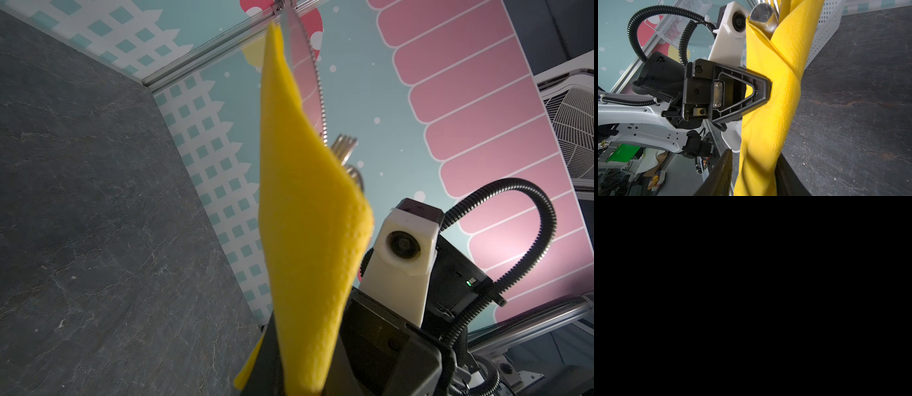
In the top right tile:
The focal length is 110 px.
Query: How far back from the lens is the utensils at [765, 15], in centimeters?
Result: 8.4 cm
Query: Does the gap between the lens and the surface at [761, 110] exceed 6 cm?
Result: yep
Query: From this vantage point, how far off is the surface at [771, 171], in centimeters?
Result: 7.2 cm
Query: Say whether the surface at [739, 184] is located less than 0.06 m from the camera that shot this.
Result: nope
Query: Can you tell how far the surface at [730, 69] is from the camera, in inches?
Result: 4.3 in
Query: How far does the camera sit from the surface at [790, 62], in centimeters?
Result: 6.8 cm
